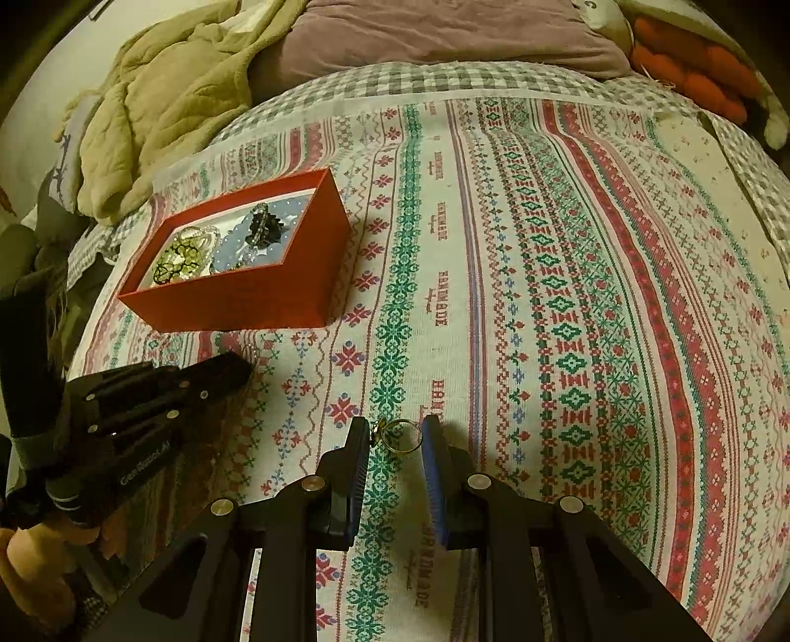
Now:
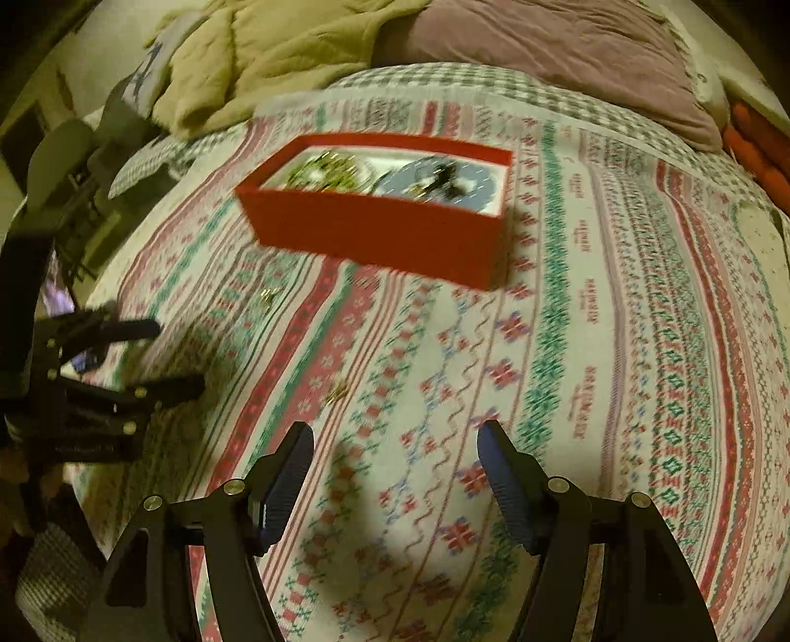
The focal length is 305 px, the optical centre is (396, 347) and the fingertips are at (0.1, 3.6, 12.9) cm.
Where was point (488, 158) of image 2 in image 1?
[307, 185]
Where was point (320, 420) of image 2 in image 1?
[211, 480]
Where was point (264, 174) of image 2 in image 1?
[141, 270]
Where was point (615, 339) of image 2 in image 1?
[471, 336]
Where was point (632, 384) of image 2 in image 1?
[500, 386]
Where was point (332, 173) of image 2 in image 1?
[185, 253]
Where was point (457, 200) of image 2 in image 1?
[267, 249]
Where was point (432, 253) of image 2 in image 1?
[264, 307]
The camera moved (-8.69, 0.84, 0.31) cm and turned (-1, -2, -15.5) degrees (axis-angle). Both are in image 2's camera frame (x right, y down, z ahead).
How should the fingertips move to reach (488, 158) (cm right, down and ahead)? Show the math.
In image 1: (307, 185)
Lens distortion: too large to triangulate
Estimated depth ≈ 18.1 cm
Right of the camera ≈ 6.6 cm
Down from the camera ≈ -13.6 cm
Offset = (right, down, depth) - fingertips = (6.6, -13.6, 18.1) - (0.1, 3.6, 12.9) = (6.5, -17.2, 5.2) cm
Would the fingertips close on that exact spot? no
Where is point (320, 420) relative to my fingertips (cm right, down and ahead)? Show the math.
In image 1: (211, 480)
Lens distortion: too large to triangulate
Estimated depth ≈ 15.1 cm
Right of the camera ≈ -3.9 cm
Down from the camera ≈ 3.8 cm
Offset = (right, down, depth) - fingertips = (-3.9, 3.8, 15.1) - (0.1, 3.6, 12.9) = (-4.0, 0.2, 2.2) cm
Would the fingertips close on that exact spot? no
